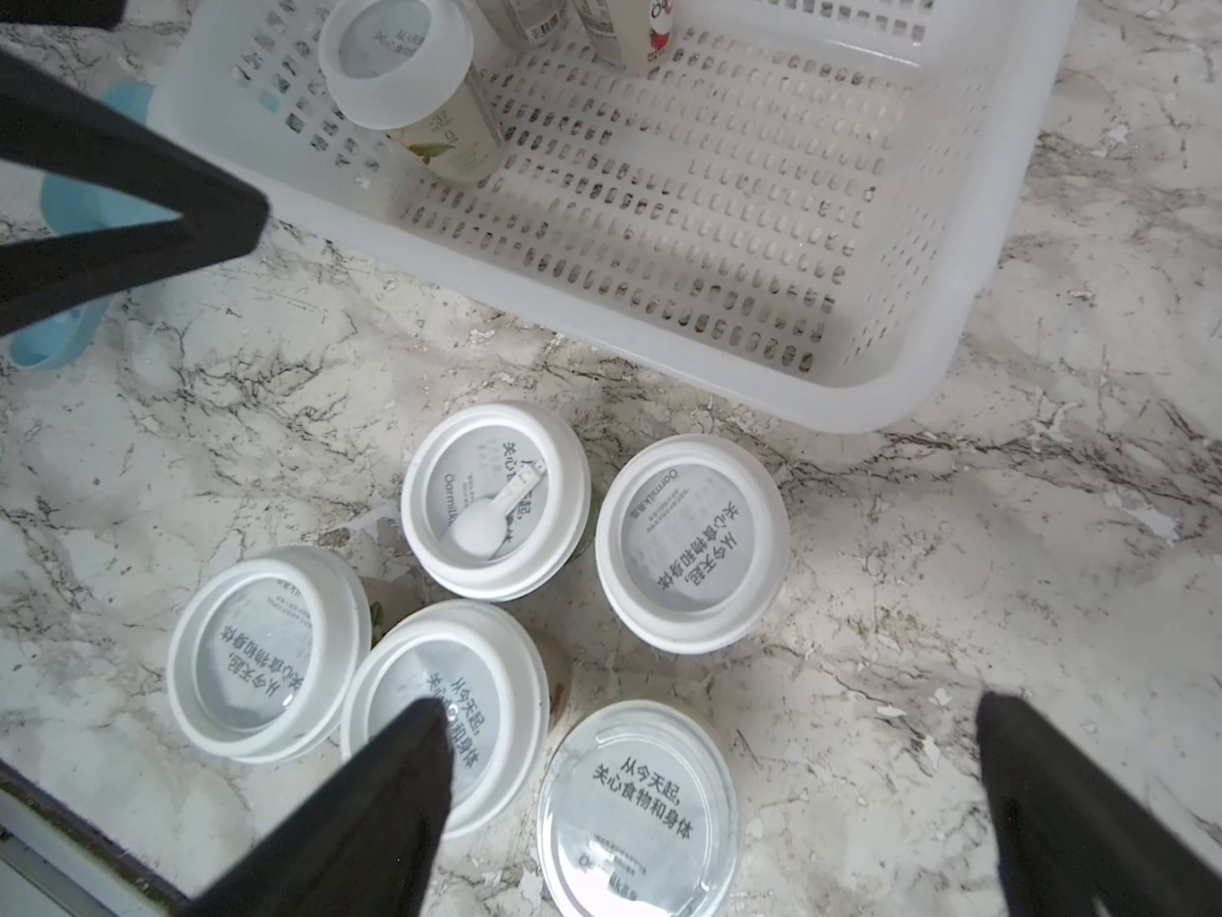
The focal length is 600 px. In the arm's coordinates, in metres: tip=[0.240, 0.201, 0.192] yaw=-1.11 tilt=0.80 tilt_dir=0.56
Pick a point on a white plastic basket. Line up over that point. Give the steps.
White plastic basket: at (745, 214)
Going straight down, the gripper lands at: (744, 660)
Error right in the image ≈ 0.004 m
Error up in the image ≈ 0.211 m
Image right, in the arm's axes = (cos(yaw), sin(yaw)) = (cos(-1.11), sin(-1.11)) = (0.445, -0.896)
Image up, in the arm's axes = (-sin(yaw), cos(yaw)) = (0.896, 0.445)
Move = error right × image right + error up × image up = 0.004 × (0.445, -0.896) + 0.211 × (0.896, 0.445) = (0.191, 0.090) m
Target = tip + move = (0.240, 0.201) + (0.191, 0.090) = (0.431, 0.291) m
Length of the move = √(0.191² + 0.090²) = 0.211 m
Already lined up (within 0.02 m)? 0.211 ≥ 0.02, so no
